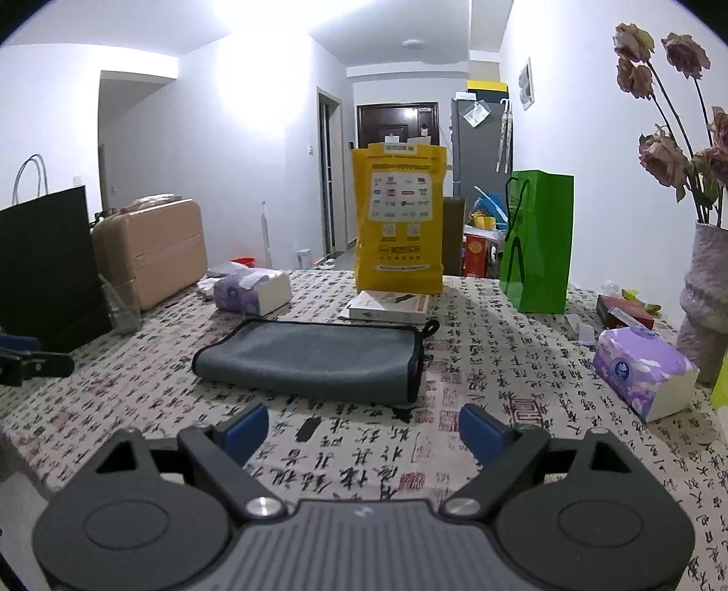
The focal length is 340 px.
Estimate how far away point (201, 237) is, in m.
0.830
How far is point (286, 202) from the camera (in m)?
2.825
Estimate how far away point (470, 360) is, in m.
0.449
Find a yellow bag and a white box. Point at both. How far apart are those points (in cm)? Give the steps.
Yellow bag: pixel (398, 179), depth ≈ 56.4 cm
White box: pixel (387, 306), depth ≈ 58.0 cm
Difference across the image ≈ 23.0 cm
Depth difference = 58.0 − 56.4 = 1.6 cm
Distance = √(difference across the image² + depth difference²) = √(23.0² + 1.6²) = 23.1 cm
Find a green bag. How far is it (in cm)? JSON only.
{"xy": [539, 200], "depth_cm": 50.6}
